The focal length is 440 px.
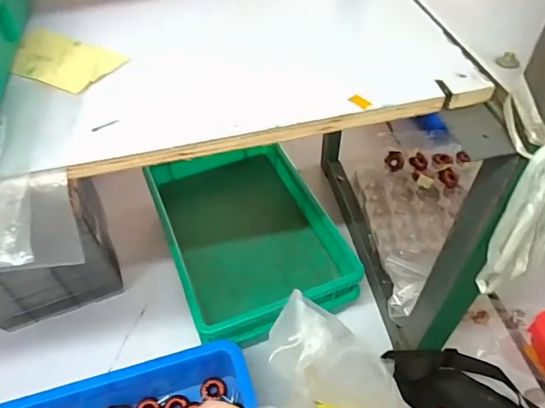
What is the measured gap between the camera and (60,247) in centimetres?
30.9

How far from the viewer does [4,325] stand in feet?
2.149

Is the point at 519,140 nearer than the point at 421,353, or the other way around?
the point at 519,140

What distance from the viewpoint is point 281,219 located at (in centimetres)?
79.2

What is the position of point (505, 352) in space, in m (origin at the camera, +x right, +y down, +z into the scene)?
(0.338, 0.220, 0.633)

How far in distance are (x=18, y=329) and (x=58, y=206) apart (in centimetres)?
49.4

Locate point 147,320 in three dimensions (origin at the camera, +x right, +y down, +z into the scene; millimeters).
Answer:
(-206, 194, 693)

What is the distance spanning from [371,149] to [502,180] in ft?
2.001

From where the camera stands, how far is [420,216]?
0.786 metres

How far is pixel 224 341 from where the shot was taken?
0.557 meters

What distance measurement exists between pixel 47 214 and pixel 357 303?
0.521 m

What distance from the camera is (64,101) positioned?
0.362 m

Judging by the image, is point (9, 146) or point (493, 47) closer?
point (9, 146)

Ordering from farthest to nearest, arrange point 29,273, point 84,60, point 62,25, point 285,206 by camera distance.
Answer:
point 285,206, point 29,273, point 62,25, point 84,60

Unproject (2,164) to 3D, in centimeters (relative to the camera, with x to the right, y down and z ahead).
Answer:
(-19.4, -2.7, 30.8)

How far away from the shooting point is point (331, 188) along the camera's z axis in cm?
90.3

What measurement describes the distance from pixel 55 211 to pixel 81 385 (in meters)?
0.338

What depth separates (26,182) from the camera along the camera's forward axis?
0.301m

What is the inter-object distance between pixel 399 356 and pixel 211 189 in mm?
448

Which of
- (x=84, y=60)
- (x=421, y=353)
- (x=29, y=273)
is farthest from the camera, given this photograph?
(x=29, y=273)

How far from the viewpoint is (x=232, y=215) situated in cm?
79.5

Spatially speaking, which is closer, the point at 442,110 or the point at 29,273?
the point at 442,110

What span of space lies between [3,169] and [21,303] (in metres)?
0.433
